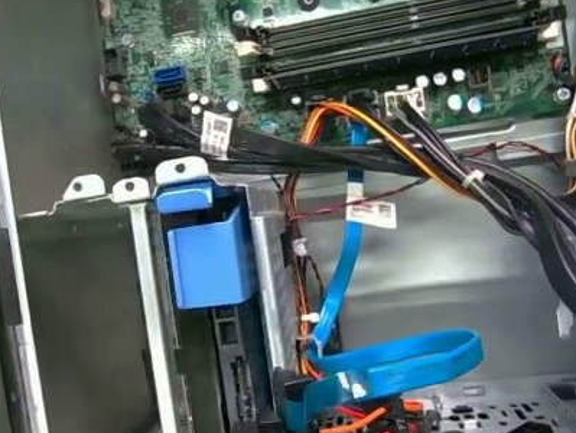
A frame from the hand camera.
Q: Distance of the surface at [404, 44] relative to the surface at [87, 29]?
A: The Euclidean distance from the surface at [87, 29] to the surface at [404, 44] measures 16.9 cm.
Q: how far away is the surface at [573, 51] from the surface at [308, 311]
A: A straight line from the surface at [308, 311] to the surface at [573, 51] would be 19.1 cm long.
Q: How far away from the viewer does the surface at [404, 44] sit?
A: The z-distance from the camera to the surface at [404, 44] is 30.4 cm.
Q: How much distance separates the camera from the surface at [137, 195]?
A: From where the picture was taken, the surface at [137, 195] is about 18.3 cm away.
